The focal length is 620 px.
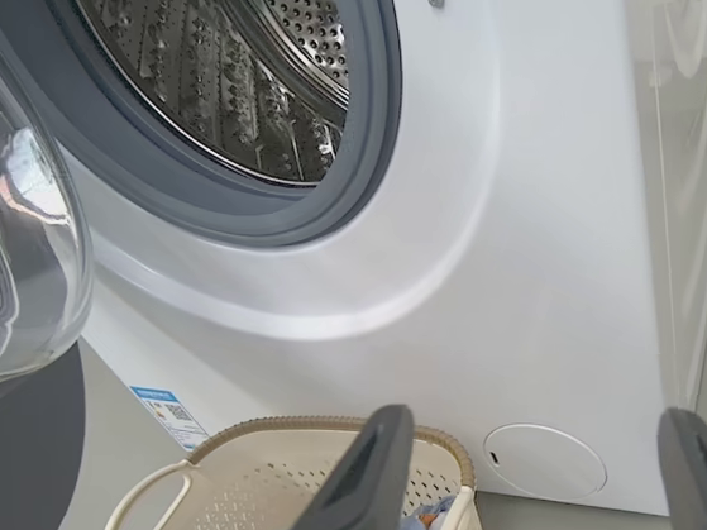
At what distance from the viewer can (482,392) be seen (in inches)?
18.57

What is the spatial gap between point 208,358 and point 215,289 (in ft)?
0.279

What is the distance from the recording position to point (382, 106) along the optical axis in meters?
0.384

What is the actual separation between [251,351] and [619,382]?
1.056ft

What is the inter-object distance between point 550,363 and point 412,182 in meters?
0.153

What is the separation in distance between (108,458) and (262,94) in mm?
516

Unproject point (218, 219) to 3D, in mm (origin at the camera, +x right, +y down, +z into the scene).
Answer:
(-98, -33, 525)

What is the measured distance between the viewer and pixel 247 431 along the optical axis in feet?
1.965

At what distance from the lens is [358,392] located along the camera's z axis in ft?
1.801

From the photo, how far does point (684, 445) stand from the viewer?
0.084 metres

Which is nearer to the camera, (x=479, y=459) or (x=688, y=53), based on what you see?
(x=688, y=53)

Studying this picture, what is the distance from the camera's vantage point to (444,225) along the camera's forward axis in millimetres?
409

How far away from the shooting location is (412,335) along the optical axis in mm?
469

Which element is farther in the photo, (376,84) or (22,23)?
(22,23)

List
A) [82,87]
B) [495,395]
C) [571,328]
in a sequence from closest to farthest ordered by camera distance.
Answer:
[571,328], [495,395], [82,87]

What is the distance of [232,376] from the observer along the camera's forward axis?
0.627m

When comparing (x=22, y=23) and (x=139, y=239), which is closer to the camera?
(x=22, y=23)

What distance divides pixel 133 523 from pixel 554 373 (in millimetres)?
367

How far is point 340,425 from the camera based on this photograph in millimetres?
553

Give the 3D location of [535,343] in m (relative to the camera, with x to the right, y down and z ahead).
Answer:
(0.122, 0.053, 0.414)

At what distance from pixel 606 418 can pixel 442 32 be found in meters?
0.278

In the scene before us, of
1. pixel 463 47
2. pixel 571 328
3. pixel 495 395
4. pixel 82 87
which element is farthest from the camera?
pixel 82 87

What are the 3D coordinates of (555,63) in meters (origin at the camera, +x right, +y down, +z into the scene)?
(0.097, -0.097, 0.300)
